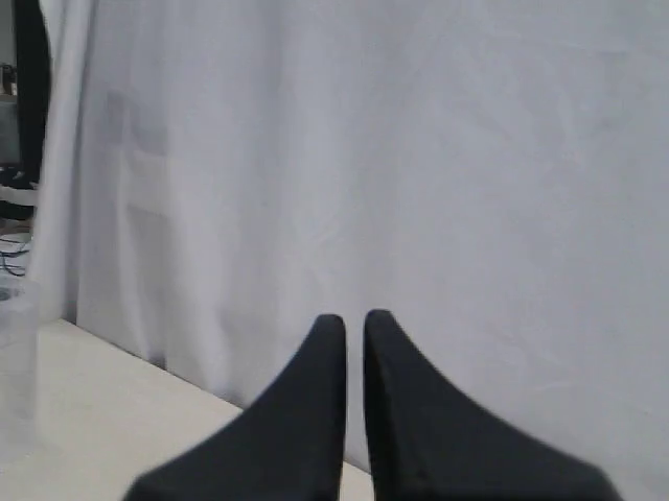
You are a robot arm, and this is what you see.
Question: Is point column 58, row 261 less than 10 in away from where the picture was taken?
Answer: no

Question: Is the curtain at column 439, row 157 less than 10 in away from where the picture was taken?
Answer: no

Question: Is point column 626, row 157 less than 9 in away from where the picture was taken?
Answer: no

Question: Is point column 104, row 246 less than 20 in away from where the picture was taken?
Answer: no

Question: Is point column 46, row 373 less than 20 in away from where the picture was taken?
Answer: no

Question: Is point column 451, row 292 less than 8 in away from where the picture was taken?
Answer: no

